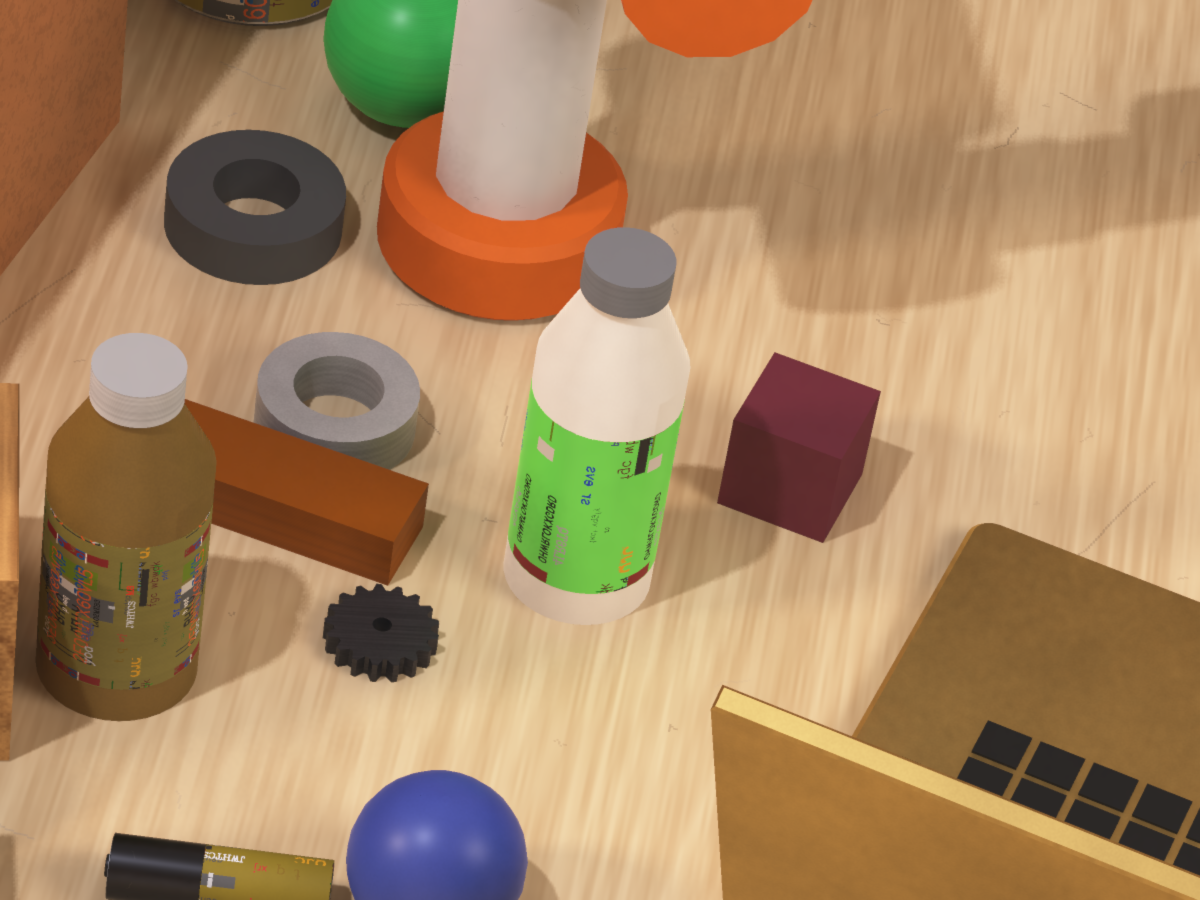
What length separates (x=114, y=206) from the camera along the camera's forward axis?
1.689m

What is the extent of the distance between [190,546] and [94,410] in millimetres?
57

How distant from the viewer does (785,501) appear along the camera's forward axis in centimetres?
159.9

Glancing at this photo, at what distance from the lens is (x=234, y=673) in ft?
4.997

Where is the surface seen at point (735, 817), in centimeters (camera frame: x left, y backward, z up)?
(-3.9, -132.9, -10.7)

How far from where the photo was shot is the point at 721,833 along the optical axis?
134.6cm

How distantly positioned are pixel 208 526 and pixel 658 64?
0.397 m

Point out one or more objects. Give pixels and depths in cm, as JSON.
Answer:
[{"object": "bottle", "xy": [600, 437], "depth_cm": 150.1}]

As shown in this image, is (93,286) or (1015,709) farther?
(93,286)

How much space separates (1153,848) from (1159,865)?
26.7cm

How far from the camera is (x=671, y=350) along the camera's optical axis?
1.497 m

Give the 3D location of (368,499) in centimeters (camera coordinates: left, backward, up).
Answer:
(7.9, -156.2, -1.7)

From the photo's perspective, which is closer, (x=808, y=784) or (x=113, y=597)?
(x=808, y=784)

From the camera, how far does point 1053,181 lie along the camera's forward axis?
176.9cm

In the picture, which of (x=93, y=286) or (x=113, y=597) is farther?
(x=93, y=286)

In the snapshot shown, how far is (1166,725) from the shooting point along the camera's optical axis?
154.3 centimetres

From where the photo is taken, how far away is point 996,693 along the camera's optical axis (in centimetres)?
154.4

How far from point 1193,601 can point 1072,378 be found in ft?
0.423
